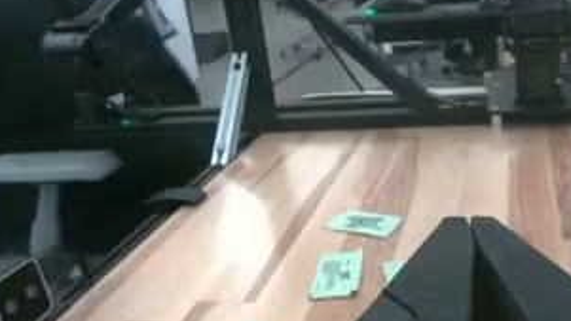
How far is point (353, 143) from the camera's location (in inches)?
29.16

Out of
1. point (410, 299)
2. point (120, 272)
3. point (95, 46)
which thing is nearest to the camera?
point (410, 299)

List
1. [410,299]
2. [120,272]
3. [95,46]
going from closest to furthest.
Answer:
[410,299] → [120,272] → [95,46]

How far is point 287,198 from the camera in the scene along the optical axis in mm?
623

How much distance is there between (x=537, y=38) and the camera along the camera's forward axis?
2.222 feet

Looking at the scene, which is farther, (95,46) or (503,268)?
(95,46)

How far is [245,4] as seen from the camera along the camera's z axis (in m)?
0.779

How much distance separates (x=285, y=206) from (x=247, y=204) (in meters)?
0.042

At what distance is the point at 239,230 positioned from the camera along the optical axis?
0.577m

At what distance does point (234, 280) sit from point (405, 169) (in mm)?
232

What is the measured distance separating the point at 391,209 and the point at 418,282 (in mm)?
489

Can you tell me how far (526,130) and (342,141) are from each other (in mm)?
222

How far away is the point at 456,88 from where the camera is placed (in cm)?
81.6

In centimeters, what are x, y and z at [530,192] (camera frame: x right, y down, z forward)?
(22.5, 3.1, 54.1)

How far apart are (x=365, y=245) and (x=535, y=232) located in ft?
0.459

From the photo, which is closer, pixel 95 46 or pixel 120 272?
pixel 120 272

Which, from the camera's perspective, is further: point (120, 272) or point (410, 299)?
point (120, 272)

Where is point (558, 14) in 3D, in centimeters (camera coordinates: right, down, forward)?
(30.5, -16.4, 64.4)

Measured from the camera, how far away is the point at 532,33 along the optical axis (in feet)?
2.202

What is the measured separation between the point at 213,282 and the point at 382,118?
36.5 centimetres

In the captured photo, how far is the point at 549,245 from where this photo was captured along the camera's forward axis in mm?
452

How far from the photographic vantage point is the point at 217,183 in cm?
69.4

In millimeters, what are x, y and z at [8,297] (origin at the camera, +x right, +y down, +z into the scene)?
(-178, 89, 453)
